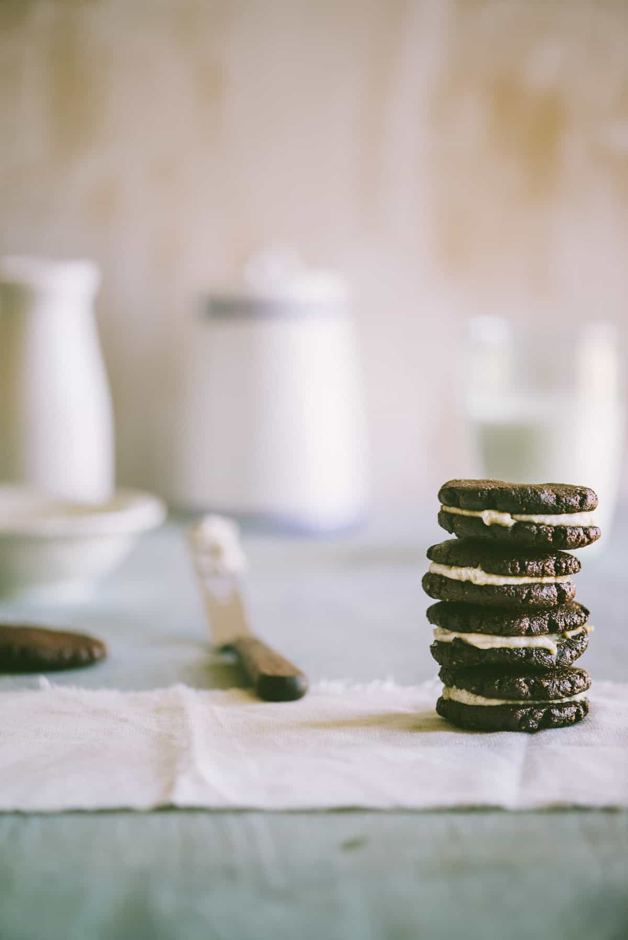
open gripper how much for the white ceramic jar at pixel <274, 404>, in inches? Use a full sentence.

The width across the white ceramic jar at pixel <274, 404> works out to 4.4 inches.

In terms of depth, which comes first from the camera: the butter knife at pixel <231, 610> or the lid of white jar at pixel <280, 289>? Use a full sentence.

For the butter knife at pixel <231, 610> versus the lid of white jar at pixel <280, 289>, closer to the camera is the butter knife.

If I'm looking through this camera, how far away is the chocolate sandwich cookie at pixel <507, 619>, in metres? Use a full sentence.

The chocolate sandwich cookie at pixel <507, 619> sits 0.554 metres from the camera.

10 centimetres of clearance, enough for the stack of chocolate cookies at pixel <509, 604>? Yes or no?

Yes

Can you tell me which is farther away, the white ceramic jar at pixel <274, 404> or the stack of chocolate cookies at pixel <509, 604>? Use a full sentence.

Of the white ceramic jar at pixel <274, 404> and the stack of chocolate cookies at pixel <509, 604>, the more remote from the camera is the white ceramic jar.

